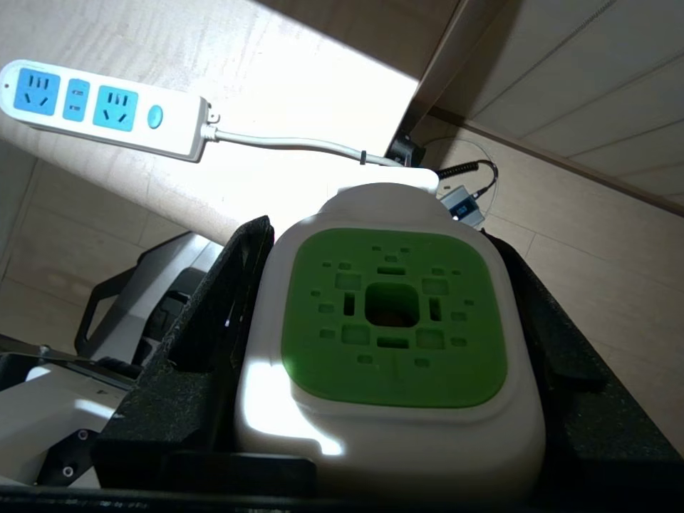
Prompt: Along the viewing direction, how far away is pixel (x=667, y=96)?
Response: It's about 26.0 inches away.

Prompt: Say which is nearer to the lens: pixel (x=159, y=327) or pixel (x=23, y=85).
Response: It's pixel (x=23, y=85).

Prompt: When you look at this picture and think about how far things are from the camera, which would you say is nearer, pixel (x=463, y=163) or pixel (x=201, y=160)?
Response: Pixel (x=201, y=160).

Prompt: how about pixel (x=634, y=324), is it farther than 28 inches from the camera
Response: yep

